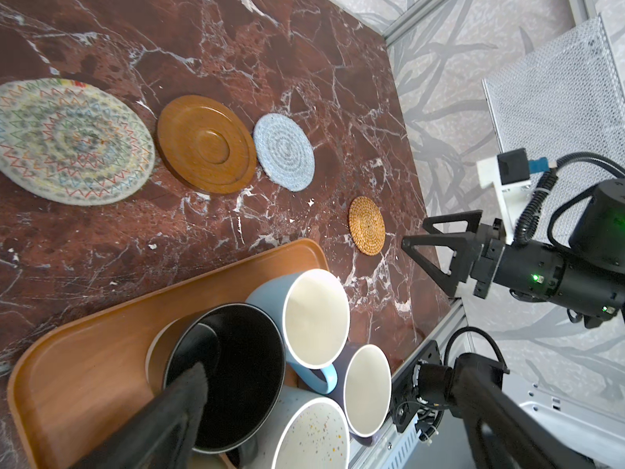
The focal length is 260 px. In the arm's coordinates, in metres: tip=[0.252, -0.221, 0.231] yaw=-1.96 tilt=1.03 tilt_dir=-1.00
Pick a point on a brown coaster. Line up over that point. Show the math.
Brown coaster: pixel (205, 142)
Where the gripper would land: (162, 350)
Error right in the image ≈ 0.007 m
Error up in the image ≈ 0.208 m
Image right, in the arm's axes = (cos(yaw), sin(yaw)) = (cos(-1.96), sin(-1.96)) = (-0.379, -0.925)
Image up, in the arm's axes = (-sin(yaw), cos(yaw)) = (0.925, -0.379)
Move = error right · image right + error up · image up = 0.007 · (-0.379, -0.925) + 0.208 · (0.925, -0.379) = (0.190, -0.085) m
Target = tip + move = (0.252, -0.221) + (0.190, -0.085) = (0.442, -0.306) m
Distance to move = √(0.190² + (-0.085)²) = 0.208 m
Already lined up (within 0.02 m)? 0.208 ≥ 0.02, so no
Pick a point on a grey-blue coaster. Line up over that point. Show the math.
Grey-blue coaster: pixel (281, 140)
Where the gripper would land: (162, 350)
Error right in the image ≈ 0.105 m
Error up in the image ≈ 0.258 m
Image right, in the arm's axes = (cos(yaw), sin(yaw)) = (cos(-1.96), sin(-1.96)) = (-0.379, -0.925)
Image up, in the arm's axes = (-sin(yaw), cos(yaw)) = (0.925, -0.379)
Move = error right · image right + error up · image up = 0.105 · (-0.379, -0.925) + 0.258 · (0.925, -0.379) = (0.199, -0.195) m
Target = tip + move = (0.252, -0.221) + (0.199, -0.195) = (0.451, -0.416) m
Distance to move = √(0.199² + (-0.195)²) = 0.279 m
Already lined up (within 0.02 m)? 0.279 ≥ 0.02, so no
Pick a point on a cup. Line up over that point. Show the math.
Cup: pixel (361, 394)
Where the gripper would land: (162, 350)
Error right in the image ≈ 0.211 m
Error up in the image ≈ -0.057 m
Image right, in the arm's axes = (cos(yaw), sin(yaw)) = (cos(-1.96), sin(-1.96)) = (-0.379, -0.925)
Image up, in the arm's axes = (-sin(yaw), cos(yaw)) = (0.925, -0.379)
Move = error right · image right + error up · image up = 0.211 · (-0.379, -0.925) + (-0.057) · (0.925, -0.379) = (-0.133, -0.174) m
Target = tip + move = (0.252, -0.221) + (-0.133, -0.174) = (0.119, -0.395) m
Distance to move = √((-0.133)² + (-0.174)²) = 0.219 m
Already lined up (within 0.02 m)? 0.219 ≥ 0.02, so no
